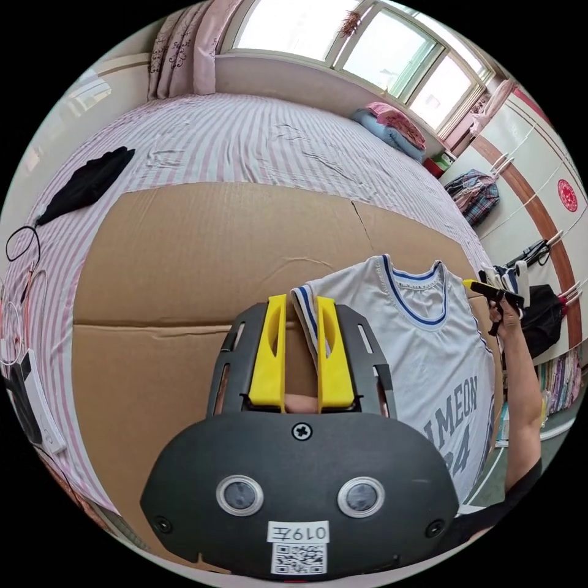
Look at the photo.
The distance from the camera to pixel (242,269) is 247 mm.
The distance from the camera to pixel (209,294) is 220 mm.
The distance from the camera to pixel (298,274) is 270 mm.
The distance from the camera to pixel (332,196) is 381 mm.
